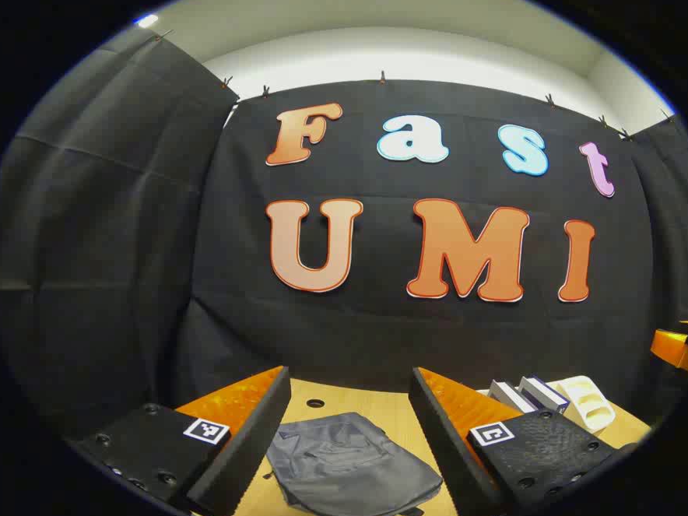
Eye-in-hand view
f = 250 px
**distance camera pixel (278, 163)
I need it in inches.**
32.6 in

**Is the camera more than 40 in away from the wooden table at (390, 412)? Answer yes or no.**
no

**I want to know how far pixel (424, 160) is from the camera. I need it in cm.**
71.2 cm

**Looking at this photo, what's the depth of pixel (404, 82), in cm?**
73.5 cm

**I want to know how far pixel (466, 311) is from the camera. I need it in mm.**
670 mm

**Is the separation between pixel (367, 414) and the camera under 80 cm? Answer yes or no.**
yes

